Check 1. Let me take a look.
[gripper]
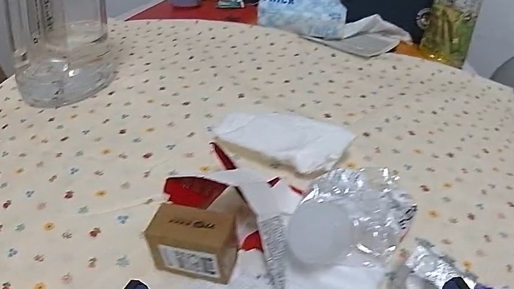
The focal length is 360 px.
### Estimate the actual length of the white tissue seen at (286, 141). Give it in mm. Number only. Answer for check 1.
105

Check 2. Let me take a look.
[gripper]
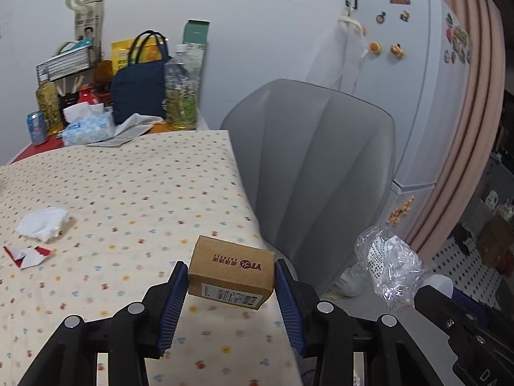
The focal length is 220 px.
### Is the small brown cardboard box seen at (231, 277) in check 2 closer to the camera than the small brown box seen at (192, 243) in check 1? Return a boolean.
True

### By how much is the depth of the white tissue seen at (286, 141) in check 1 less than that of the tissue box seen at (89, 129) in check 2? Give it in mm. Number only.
181

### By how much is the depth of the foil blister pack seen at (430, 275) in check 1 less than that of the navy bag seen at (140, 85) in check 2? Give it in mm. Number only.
341

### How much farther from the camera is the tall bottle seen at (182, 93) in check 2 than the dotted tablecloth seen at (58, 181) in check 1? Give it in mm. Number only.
256

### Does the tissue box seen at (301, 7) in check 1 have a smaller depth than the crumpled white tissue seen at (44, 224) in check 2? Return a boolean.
False

